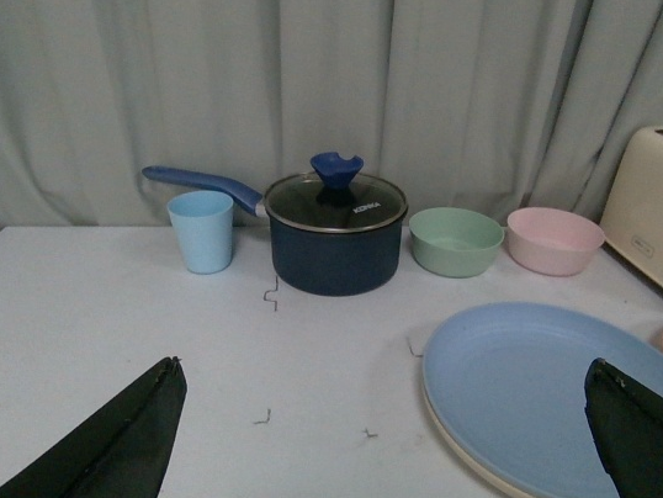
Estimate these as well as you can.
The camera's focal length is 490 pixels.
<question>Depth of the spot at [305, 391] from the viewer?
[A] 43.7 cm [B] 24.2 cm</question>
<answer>A</answer>
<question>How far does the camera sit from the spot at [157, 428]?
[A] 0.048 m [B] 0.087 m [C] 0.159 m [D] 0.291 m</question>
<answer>B</answer>
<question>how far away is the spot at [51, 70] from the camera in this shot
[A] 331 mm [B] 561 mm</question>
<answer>B</answer>
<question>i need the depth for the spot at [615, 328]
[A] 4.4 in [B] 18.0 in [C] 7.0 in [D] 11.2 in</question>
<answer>B</answer>
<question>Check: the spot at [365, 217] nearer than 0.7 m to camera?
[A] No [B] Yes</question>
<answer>B</answer>
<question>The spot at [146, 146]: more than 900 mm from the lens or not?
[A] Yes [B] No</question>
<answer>B</answer>
